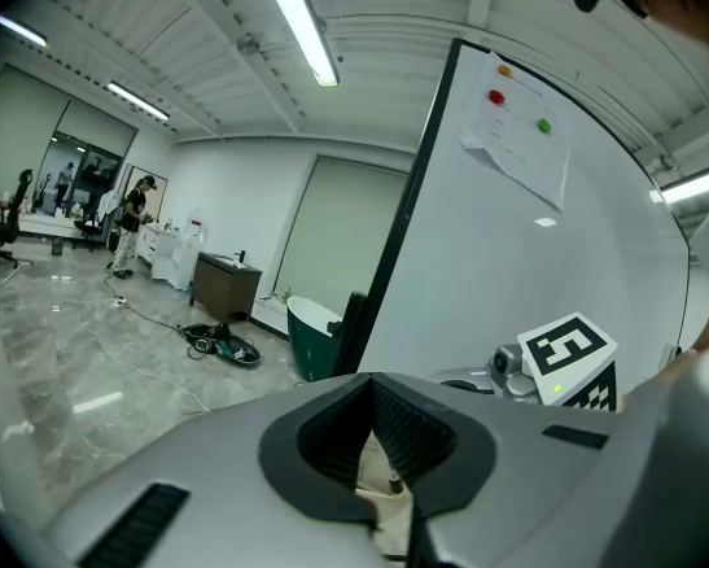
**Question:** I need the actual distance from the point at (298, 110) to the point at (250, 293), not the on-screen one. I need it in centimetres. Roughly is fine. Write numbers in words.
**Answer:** two hundred fifty-five centimetres

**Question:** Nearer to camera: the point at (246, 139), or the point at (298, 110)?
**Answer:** the point at (298, 110)

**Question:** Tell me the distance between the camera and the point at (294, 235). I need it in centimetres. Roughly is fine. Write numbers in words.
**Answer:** two hundred fifty-nine centimetres

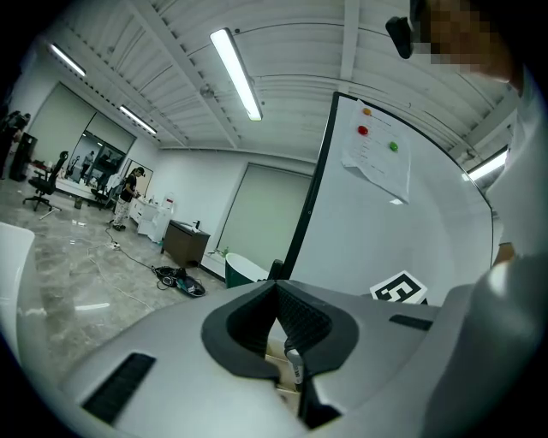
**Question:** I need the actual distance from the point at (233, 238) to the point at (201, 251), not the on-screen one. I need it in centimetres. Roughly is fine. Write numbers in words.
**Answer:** seventy-four centimetres

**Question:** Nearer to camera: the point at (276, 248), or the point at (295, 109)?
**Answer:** the point at (295, 109)

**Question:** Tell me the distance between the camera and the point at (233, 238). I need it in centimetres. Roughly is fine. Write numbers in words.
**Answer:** two hundred fifty-four centimetres

